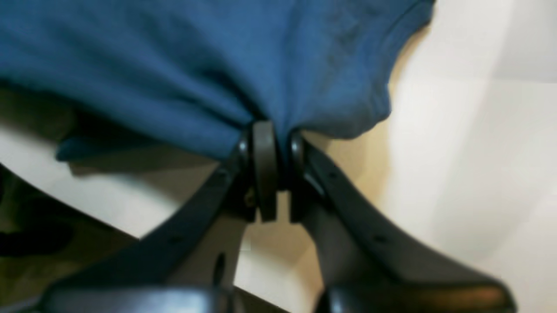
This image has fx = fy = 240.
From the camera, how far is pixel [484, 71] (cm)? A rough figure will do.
Around 23cm
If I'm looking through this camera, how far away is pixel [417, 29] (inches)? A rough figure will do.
Around 9in
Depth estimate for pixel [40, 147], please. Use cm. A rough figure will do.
Around 22cm
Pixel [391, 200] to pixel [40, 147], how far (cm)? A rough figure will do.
Around 33cm
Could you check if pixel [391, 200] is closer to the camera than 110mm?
No
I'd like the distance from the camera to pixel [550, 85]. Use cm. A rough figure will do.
Around 23cm
